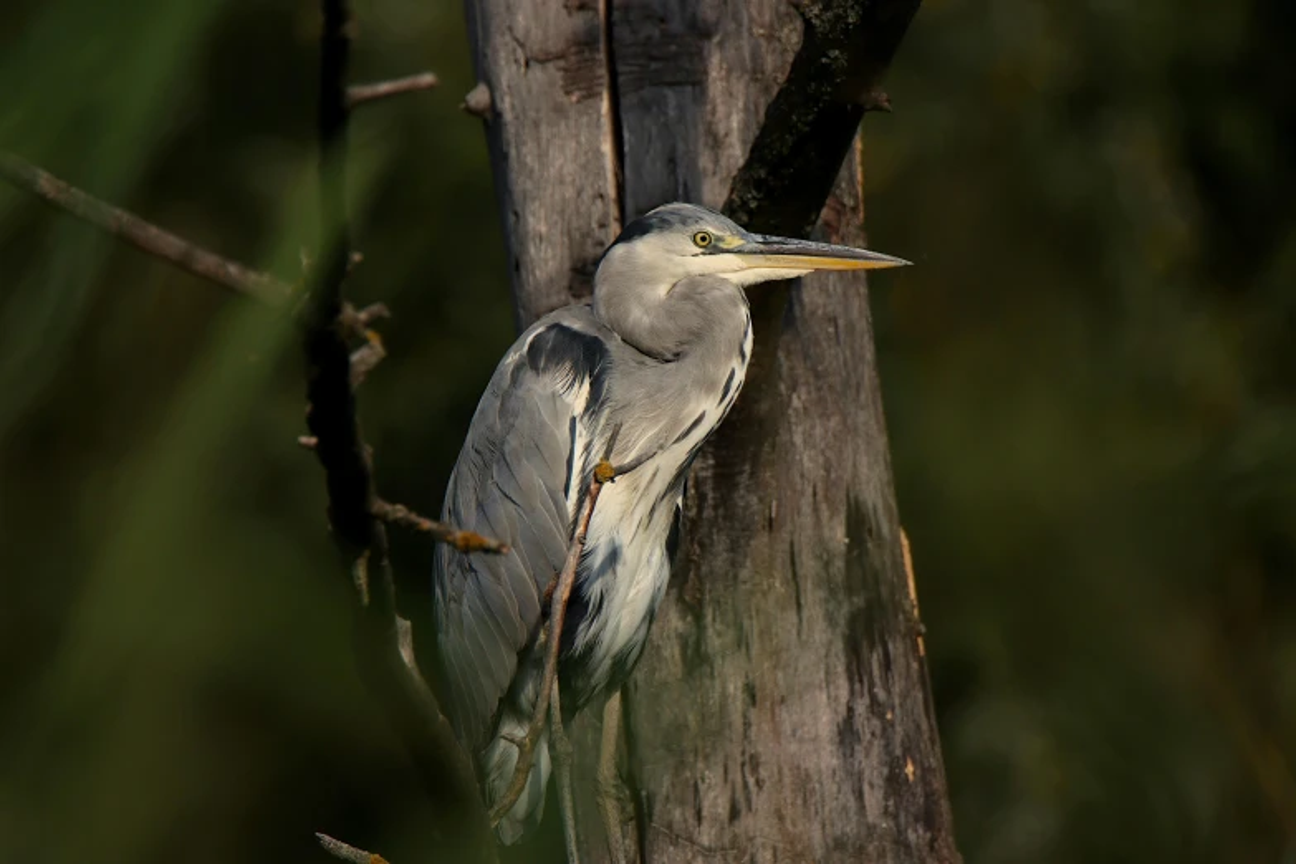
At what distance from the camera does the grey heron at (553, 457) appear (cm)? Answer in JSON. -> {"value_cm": 177.5}
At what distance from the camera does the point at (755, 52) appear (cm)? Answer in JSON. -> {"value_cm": 172.9}
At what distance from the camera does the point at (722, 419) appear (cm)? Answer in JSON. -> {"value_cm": 174.7}
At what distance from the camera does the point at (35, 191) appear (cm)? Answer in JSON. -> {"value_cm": 78.3}
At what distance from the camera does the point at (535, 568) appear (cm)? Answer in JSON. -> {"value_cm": 178.0}
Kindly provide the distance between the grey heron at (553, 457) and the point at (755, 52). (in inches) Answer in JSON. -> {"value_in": 14.1}
